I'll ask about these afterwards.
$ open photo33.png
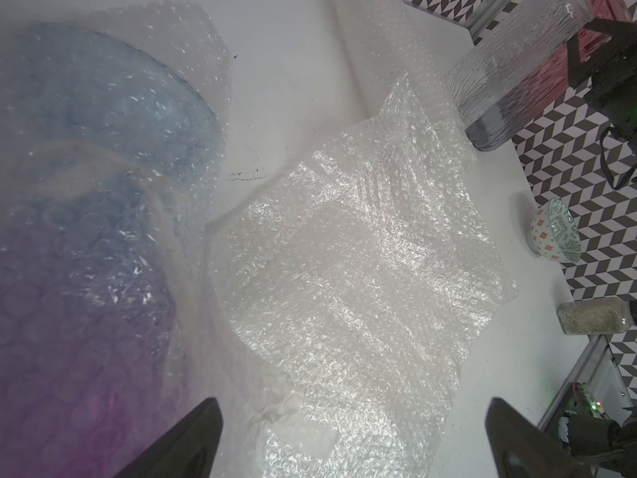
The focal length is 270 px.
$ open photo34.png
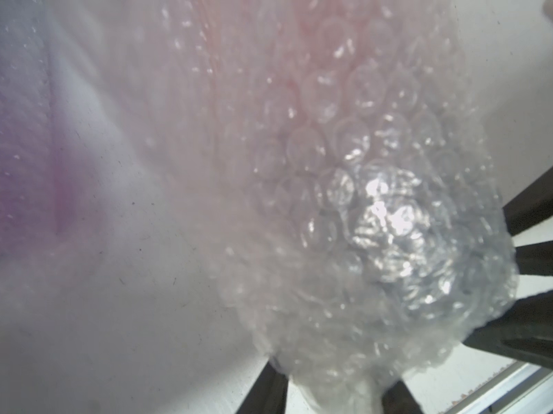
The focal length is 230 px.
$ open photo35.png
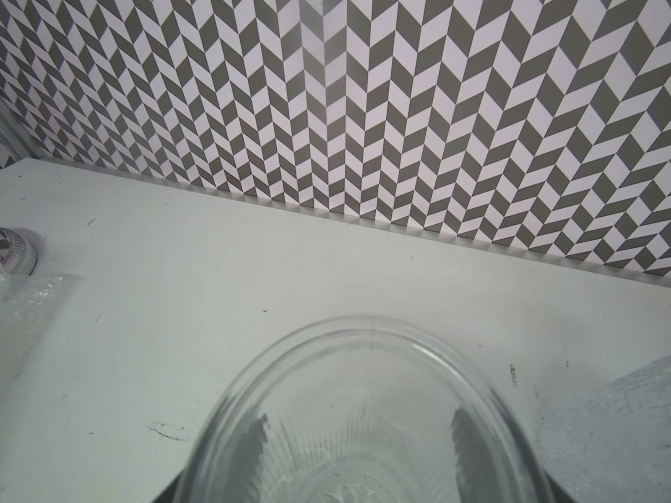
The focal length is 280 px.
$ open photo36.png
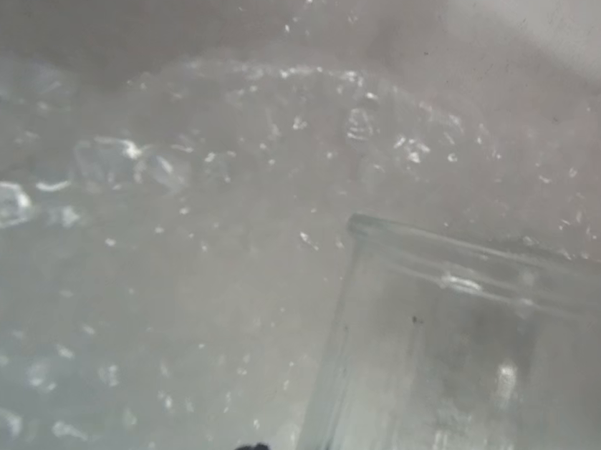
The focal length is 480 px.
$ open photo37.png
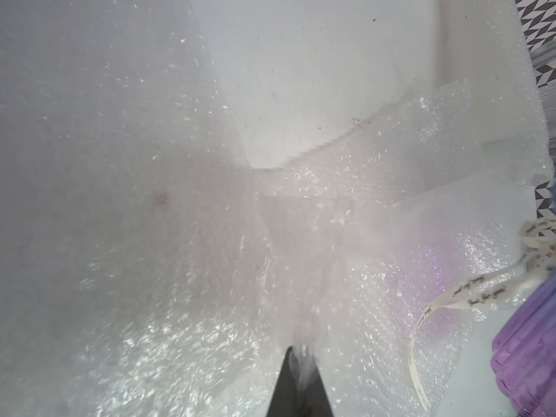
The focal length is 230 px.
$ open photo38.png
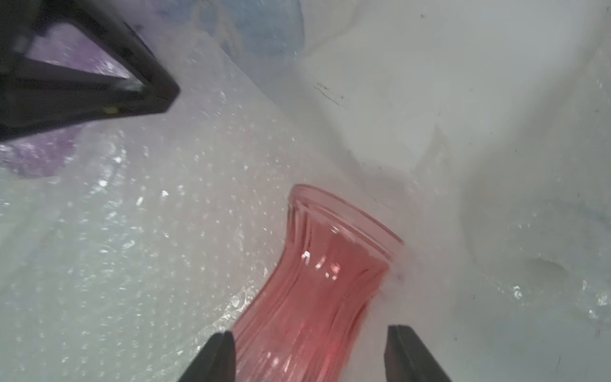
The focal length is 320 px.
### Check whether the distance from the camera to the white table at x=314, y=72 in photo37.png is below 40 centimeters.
yes

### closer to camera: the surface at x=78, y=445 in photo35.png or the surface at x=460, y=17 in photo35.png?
the surface at x=78, y=445 in photo35.png

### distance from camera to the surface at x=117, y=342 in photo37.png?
12.1 centimeters

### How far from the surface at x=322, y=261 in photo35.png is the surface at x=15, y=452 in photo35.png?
30.4 centimeters

